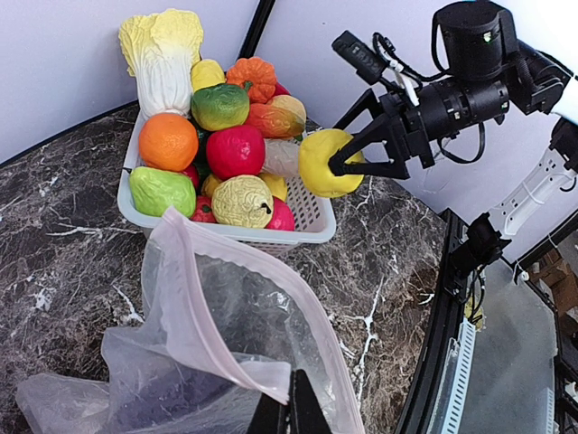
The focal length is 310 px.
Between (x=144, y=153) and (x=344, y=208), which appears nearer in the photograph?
(x=144, y=153)

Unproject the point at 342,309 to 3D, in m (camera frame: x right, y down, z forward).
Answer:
(0.091, 0.136, 0.441)

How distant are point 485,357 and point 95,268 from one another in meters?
0.688

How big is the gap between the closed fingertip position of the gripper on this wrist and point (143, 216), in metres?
0.252

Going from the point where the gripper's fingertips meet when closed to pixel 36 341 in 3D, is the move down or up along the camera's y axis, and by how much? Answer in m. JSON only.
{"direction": "down", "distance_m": 0.083}

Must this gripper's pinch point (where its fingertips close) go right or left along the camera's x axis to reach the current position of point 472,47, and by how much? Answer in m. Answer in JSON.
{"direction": "right", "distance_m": 0.159}

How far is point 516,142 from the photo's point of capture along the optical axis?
0.590 m

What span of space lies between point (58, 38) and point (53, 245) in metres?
0.314

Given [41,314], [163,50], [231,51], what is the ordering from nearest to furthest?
1. [41,314]
2. [163,50]
3. [231,51]

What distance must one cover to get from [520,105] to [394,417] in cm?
41.9

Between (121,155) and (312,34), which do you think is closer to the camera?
(121,155)

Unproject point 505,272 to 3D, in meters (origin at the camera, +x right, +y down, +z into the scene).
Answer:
(0.629, 0.153, 0.704)

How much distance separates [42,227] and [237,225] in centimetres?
27.4

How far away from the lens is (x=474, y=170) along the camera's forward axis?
68.8 centimetres

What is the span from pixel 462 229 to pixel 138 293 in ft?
2.536

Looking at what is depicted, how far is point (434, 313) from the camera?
0.505 meters

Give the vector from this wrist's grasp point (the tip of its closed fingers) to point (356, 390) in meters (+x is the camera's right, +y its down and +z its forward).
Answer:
(0.098, 0.175, 0.270)

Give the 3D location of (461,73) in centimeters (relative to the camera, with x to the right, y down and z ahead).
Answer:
(16.6, -13.3, 23.1)

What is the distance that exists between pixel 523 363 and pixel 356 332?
1.607 ft

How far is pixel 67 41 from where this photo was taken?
0.351 m

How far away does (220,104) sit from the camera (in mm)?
348

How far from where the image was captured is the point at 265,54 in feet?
2.686

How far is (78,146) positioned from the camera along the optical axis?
1.441 feet

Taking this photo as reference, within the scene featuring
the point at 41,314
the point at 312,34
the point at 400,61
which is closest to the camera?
the point at 400,61

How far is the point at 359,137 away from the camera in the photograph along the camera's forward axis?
0.276 m

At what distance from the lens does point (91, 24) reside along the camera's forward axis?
1.213 ft
